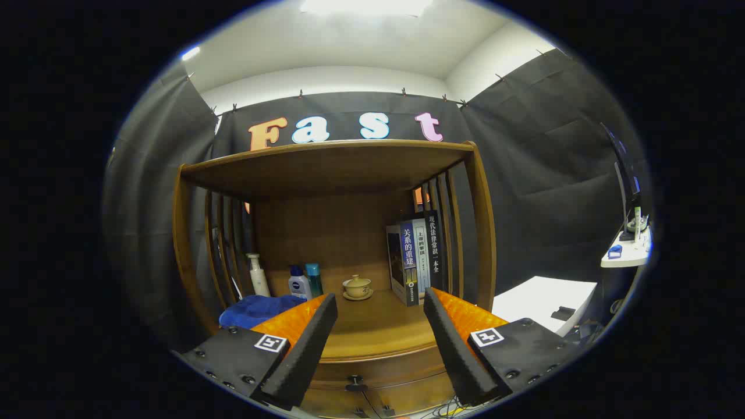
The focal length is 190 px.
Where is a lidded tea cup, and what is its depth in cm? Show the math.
Location: (357, 286)
Opposite edges: (342, 288), (371, 288)
Size in pixels = 371 - 342 = 29 px
Physical size: about 7.7 cm
Distance from the camera = focal length * physical size / size in pixels = 190 * 7.7 / 29 = 50.4 cm
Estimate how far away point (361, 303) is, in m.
0.461
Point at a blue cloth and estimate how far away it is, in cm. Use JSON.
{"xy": [256, 308], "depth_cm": 29.5}
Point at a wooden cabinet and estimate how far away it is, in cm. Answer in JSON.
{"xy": [477, 233], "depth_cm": 29.3}
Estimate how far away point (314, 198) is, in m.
0.555
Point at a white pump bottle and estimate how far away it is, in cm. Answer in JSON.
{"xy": [257, 274], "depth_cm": 41.7}
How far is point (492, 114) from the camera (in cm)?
98.0
